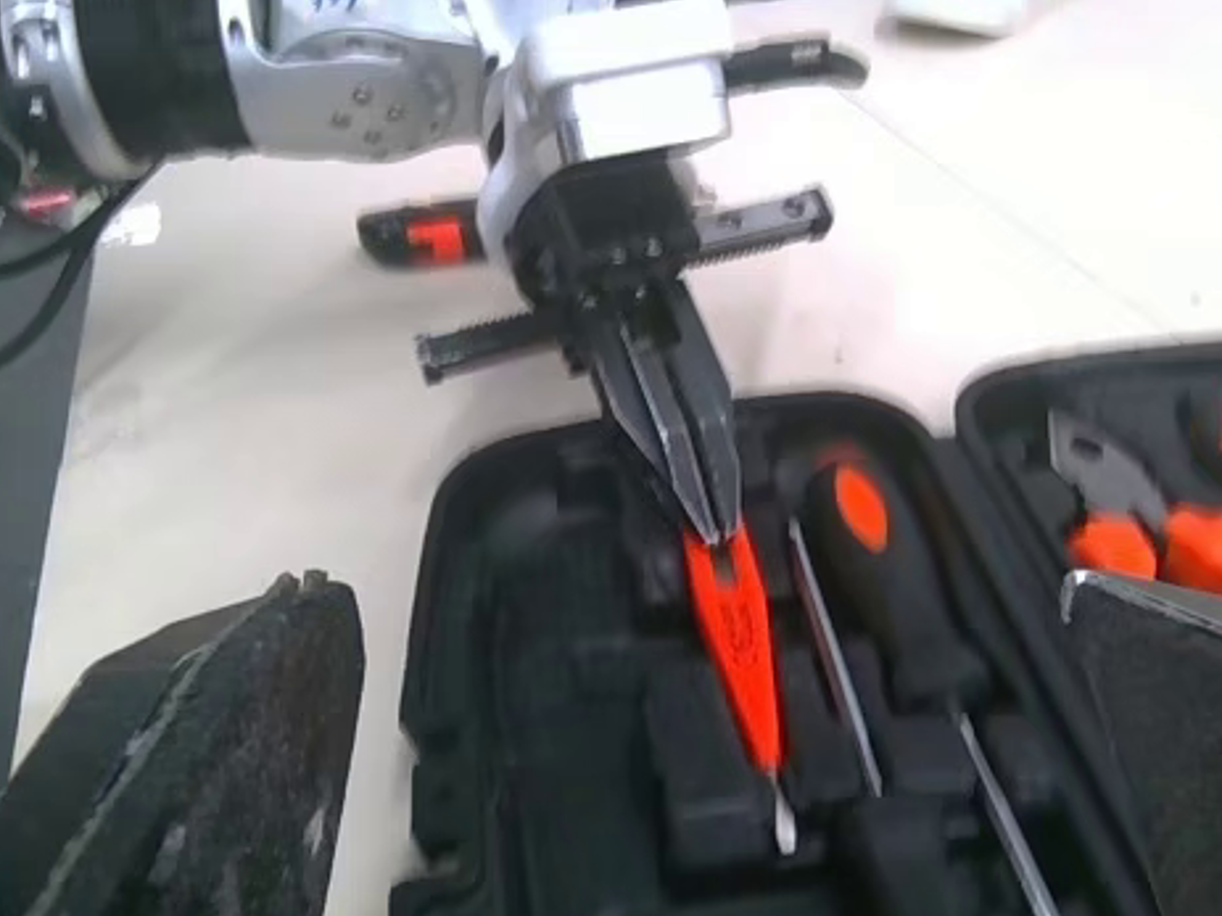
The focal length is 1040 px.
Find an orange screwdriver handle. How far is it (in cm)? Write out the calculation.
Pixel: (1112, 542)
Opposite edges: (1070, 546), (1152, 546)
Apparent span = 1152 - 1070 = 82 px
Physical span ≈ 2.0 cm
Depth = focal length × physical span / apparent span = 1040 × 2.0 / 82 = 25.4 cm
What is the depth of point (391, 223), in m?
0.444
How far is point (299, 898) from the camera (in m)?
0.080
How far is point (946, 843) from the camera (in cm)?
20.2
